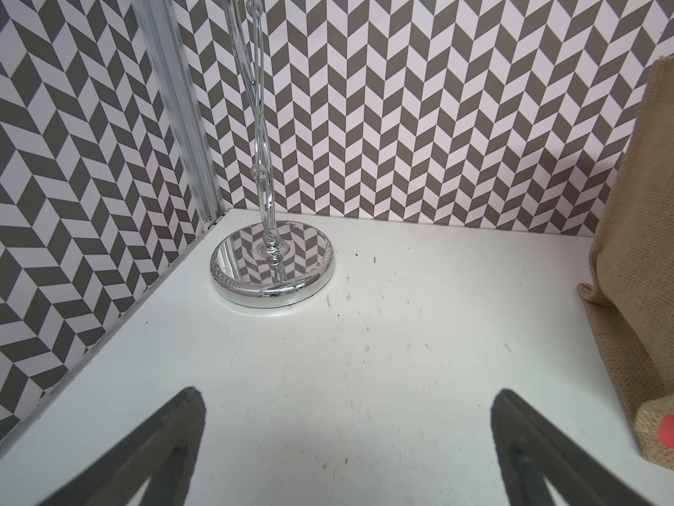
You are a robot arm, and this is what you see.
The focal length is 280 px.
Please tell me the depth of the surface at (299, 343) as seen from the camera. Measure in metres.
0.287
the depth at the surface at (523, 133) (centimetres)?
42.1
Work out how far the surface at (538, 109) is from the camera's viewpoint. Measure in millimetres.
402
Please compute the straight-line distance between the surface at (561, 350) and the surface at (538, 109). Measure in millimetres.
300
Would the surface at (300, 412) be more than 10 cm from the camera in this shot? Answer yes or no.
yes
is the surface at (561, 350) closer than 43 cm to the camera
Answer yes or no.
yes
